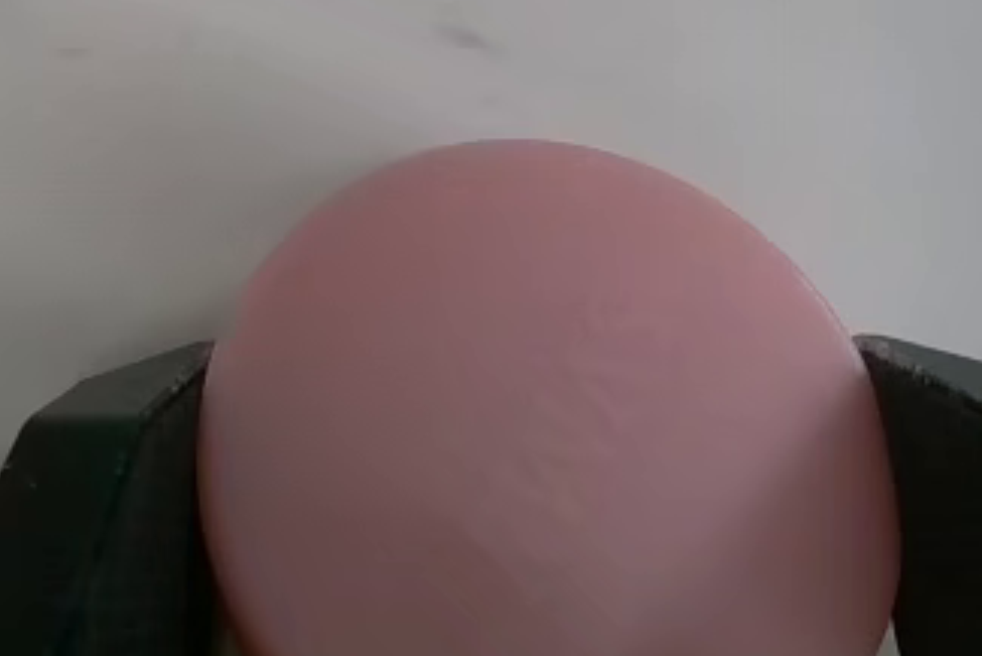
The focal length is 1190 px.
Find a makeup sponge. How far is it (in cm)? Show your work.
Position in the image: (545, 479)
Edge pixels: (224, 589), (871, 398)
Size in the image = √((871 − 224)² + (589 − 398)²) = 675 px
Physical size ≈ 5.0 cm
Depth = focal length × physical size / size in the image = 1190 × 5.0 / 675 = 8.8 cm
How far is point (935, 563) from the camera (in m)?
0.083
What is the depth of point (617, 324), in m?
0.089
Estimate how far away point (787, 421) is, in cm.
8.8
